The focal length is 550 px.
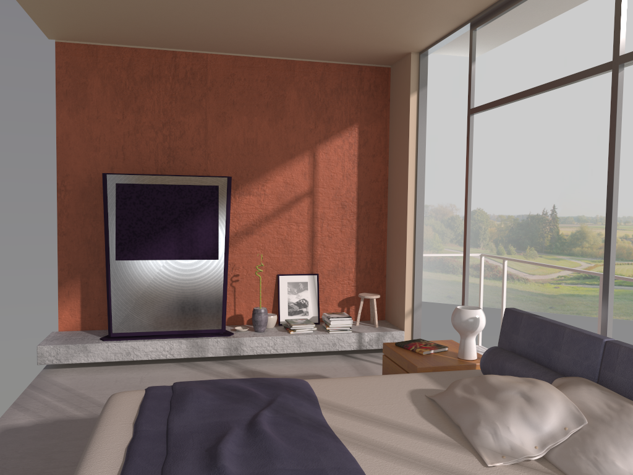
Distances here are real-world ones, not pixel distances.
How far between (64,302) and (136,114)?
6.67 feet

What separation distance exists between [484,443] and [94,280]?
14.7 feet

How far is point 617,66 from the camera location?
3.05 metres

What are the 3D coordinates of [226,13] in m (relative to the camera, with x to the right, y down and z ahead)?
(-0.75, -1.86, 4.57)

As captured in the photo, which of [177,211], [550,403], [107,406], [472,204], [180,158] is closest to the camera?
[550,403]

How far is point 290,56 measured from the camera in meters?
5.84

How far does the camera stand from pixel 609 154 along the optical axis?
3105 millimetres

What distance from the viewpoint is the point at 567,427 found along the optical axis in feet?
7.19

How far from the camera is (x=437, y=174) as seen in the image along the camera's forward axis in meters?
22.5

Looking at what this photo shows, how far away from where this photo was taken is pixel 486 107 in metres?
4.46

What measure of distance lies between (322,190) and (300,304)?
128cm

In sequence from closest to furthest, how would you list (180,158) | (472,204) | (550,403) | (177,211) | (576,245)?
(550,403) < (177,211) < (180,158) < (576,245) < (472,204)

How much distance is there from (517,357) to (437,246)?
20029 mm

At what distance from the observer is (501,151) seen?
2137cm

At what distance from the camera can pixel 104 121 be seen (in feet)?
18.1

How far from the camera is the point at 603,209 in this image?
65.3 feet

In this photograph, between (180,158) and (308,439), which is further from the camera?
(180,158)

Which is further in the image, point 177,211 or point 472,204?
point 472,204

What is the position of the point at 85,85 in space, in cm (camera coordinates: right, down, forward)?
(-230, -151, 546)

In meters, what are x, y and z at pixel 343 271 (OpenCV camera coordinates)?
(0.30, 0.39, 6.18)

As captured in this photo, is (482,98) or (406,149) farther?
(482,98)

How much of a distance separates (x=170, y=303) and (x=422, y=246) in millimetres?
2611

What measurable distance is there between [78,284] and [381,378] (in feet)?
12.0
